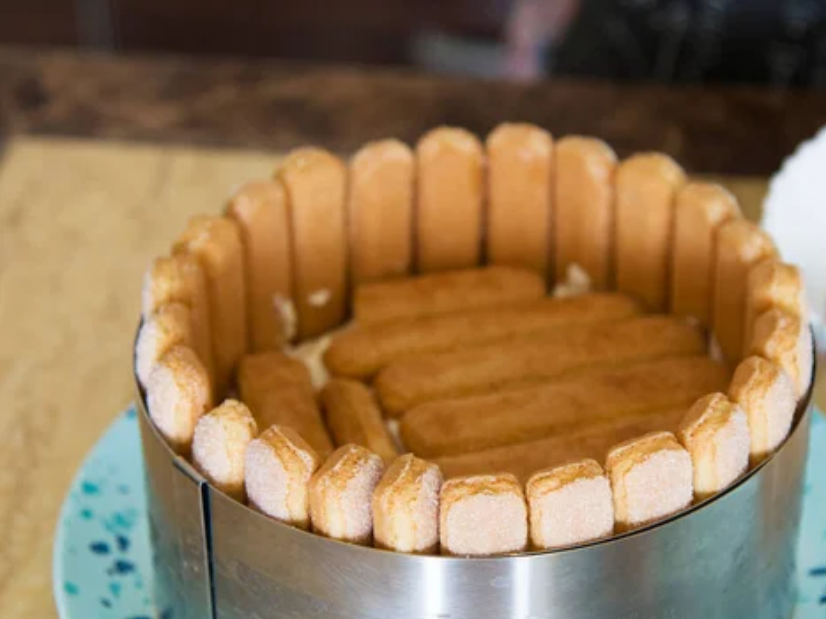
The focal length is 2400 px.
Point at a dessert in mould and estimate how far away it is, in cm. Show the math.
Position in the image: (476, 342)
Edges: (137, 347), (810, 336)
Apparent span = sqrt((810 - 137)^2 + (347 - 336)^2) = 673 px
True span: about 21.4 cm
Depth = focal length * true span / apparent span = 2400 * 21.4 / 673 = 76.3 cm
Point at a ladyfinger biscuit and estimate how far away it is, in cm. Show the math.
Position in the image: (556, 405)
Edges: (404, 437), (726, 370)
Apparent span = sqrt((726 - 404)^2 + (437 - 370)^2) = 329 px
True span: about 10.1 cm
Depth = focal length * true span / apparent span = 2400 * 10.1 / 329 = 73.7 cm
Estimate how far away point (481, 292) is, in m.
0.794
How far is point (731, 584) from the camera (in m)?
0.695
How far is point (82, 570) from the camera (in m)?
0.757
